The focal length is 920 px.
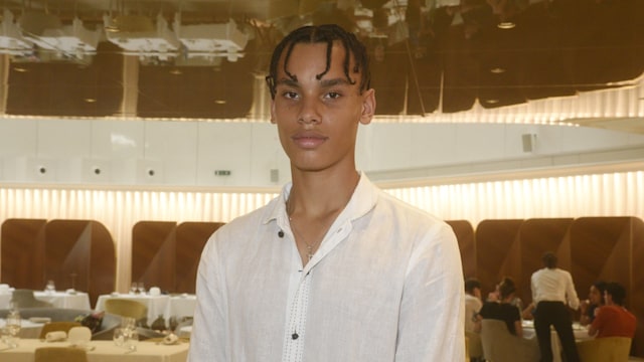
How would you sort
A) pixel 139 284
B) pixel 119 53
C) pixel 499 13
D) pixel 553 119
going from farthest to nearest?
pixel 139 284, pixel 553 119, pixel 119 53, pixel 499 13

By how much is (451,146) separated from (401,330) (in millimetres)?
13102

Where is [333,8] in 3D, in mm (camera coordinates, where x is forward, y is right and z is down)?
(6539, 82, -1226)

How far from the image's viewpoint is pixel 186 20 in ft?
23.7

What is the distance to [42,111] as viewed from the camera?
11.0 metres

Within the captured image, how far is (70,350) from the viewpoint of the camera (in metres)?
6.87

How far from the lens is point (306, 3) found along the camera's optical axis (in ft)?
21.4

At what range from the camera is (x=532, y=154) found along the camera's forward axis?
13406mm

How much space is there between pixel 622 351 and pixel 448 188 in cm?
610

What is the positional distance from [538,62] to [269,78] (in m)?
6.23

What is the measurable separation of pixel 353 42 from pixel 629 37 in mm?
5674

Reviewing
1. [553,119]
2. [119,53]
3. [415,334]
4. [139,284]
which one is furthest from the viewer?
[139,284]

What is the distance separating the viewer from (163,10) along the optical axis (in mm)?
7008

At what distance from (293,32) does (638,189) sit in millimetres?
11457

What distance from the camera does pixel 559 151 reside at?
42.9 feet

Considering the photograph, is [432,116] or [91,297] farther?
[91,297]

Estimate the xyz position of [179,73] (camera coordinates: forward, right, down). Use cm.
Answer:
(884, -137, -103)

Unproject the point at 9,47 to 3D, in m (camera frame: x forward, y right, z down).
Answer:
(8.23, -2.79, -1.19)

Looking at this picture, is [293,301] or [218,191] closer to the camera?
[293,301]

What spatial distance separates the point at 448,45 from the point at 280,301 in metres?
5.86

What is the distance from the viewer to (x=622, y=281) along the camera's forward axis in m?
12.3

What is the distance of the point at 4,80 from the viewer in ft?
31.3

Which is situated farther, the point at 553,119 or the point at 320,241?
the point at 553,119
